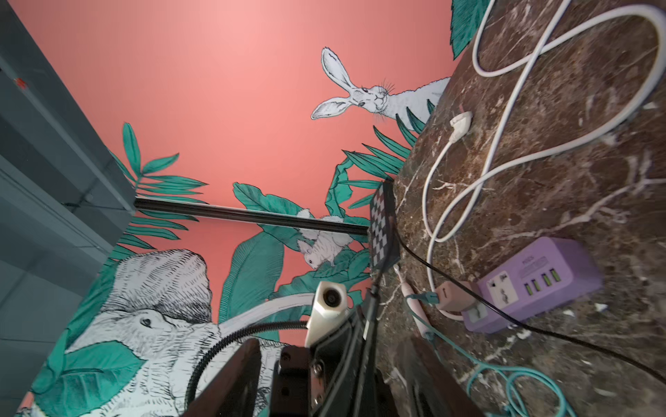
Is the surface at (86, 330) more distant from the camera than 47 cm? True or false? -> True
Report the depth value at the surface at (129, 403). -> 60.8 cm
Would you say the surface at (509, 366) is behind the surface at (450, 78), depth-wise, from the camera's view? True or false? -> False
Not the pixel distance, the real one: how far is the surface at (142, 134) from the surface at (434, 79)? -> 81.5 cm
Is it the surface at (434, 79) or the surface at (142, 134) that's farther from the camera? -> The surface at (142, 134)
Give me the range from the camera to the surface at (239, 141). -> 69.9 cm
